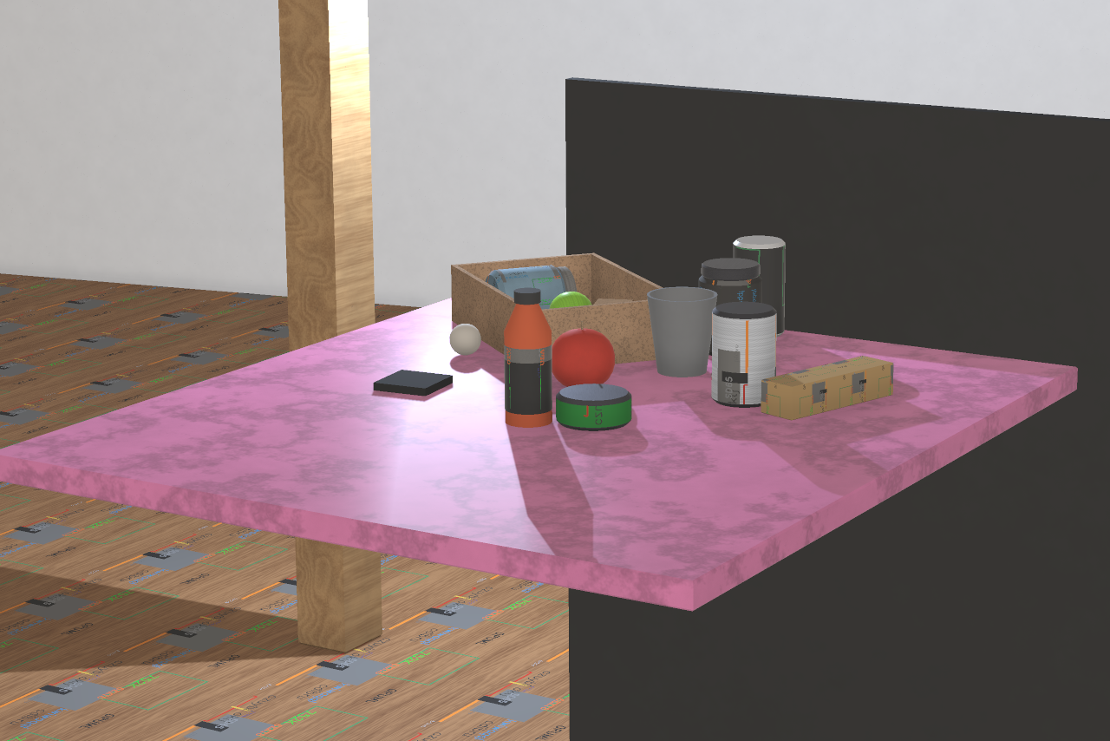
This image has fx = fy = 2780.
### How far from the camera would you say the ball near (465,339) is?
3.43 m

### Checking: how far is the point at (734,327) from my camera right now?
3.17 m

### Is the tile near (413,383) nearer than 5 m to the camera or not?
yep

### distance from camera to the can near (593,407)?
3.09 m

